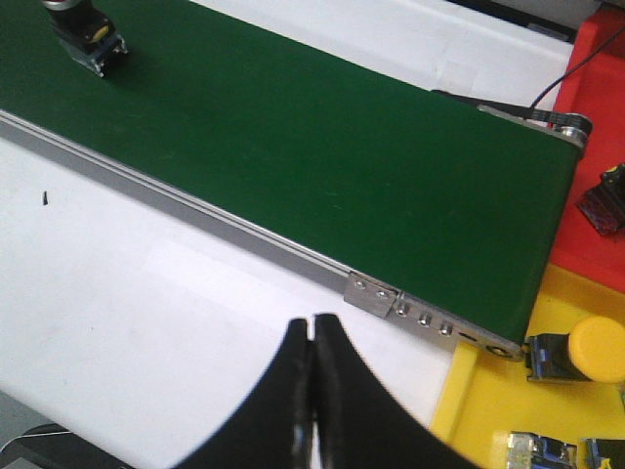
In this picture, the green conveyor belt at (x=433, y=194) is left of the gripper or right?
Right
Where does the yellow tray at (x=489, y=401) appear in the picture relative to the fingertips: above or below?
Below
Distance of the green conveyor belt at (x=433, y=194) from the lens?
Around 32.0 cm
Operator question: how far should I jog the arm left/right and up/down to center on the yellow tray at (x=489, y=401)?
Right: 12.2 cm, down: 16.1 cm
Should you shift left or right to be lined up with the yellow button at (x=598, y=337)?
Right
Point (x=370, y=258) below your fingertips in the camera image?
No
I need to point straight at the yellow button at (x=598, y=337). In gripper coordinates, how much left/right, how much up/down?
Right: 16.2 cm, down: 8.6 cm
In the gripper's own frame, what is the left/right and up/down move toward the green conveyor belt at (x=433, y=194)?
Right: 8.1 cm, down: 2.3 cm
